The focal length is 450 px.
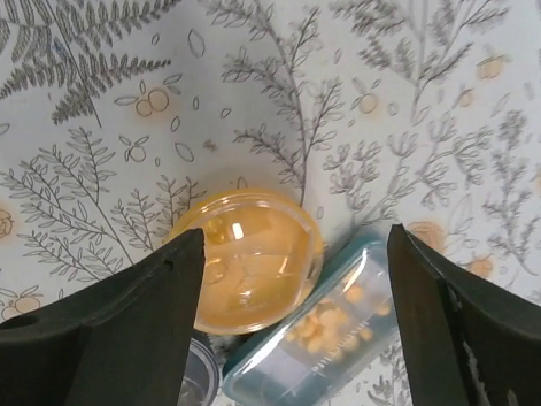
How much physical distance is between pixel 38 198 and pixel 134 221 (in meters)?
0.039

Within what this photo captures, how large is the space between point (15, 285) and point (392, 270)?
0.160 metres

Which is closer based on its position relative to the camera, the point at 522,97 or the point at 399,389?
the point at 522,97

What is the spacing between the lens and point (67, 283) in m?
0.208

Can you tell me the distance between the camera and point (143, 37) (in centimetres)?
16.9

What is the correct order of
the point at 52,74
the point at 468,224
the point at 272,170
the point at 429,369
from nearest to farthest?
the point at 429,369, the point at 52,74, the point at 272,170, the point at 468,224

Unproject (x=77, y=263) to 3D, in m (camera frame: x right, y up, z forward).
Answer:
(-0.084, -0.026, 0.204)

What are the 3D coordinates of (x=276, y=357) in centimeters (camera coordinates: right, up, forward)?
(0.3, -8.0, 24.1)

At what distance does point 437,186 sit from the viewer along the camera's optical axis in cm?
23.9

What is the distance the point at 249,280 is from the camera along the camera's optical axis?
0.709 feet

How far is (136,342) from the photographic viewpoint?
0.092 metres

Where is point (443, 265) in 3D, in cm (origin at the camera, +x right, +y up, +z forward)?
(4.2, -1.5, 10.7)

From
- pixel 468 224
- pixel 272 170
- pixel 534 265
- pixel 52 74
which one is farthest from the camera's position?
pixel 534 265

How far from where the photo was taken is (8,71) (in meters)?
0.163

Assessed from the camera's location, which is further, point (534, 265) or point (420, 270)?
point (534, 265)

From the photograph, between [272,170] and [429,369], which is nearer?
[429,369]

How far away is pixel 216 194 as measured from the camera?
201mm

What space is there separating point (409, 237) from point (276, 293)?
0.339 feet

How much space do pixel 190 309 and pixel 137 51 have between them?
0.099 metres

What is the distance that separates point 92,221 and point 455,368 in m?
0.159

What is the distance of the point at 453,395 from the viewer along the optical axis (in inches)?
3.42

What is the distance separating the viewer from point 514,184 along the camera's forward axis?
253mm

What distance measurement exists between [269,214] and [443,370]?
118 mm
